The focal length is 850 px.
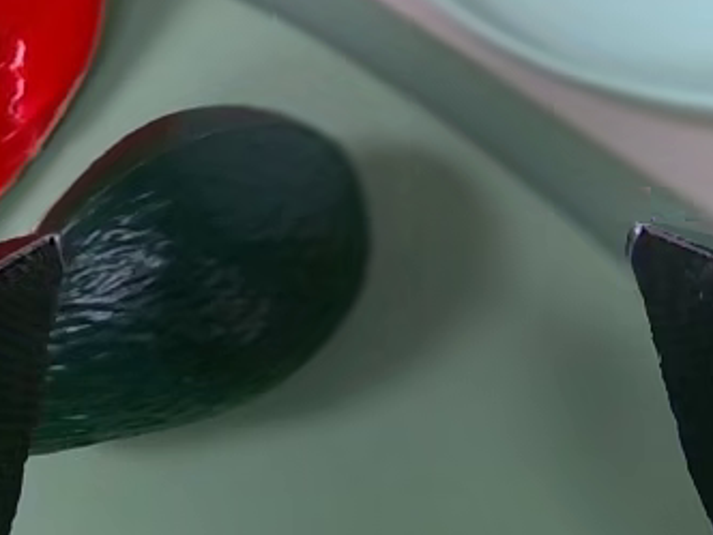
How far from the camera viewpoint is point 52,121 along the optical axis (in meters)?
0.21

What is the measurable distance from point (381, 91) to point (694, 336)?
123mm

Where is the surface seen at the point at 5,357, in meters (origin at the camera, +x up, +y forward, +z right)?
(-0.009, 0.079, -0.034)

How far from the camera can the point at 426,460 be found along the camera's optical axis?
0.17 meters

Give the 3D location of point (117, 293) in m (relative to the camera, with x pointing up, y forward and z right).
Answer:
(-0.004, 0.142, -0.041)

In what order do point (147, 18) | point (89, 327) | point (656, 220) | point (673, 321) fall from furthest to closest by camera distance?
point (147, 18), point (656, 220), point (89, 327), point (673, 321)

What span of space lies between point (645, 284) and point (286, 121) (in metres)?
0.08

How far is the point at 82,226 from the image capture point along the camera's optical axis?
0.14 meters

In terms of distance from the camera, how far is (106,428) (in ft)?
0.49

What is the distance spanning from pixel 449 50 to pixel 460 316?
66 mm

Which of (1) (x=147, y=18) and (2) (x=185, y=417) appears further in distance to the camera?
(1) (x=147, y=18)

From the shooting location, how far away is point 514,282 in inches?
6.95

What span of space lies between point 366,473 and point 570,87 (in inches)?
3.76

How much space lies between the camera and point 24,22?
0.20m

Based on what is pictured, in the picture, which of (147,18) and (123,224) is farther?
(147,18)

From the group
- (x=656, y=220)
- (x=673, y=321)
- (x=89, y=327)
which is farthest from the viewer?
(x=656, y=220)

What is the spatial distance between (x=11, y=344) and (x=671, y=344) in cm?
7.0

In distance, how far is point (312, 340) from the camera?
0.515ft

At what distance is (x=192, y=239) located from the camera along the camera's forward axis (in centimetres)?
14.3

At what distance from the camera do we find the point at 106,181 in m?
0.15

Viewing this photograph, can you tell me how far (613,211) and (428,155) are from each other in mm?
41

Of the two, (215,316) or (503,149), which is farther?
(503,149)

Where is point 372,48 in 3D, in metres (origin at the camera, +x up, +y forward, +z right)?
(0.054, 0.206, 0.004)
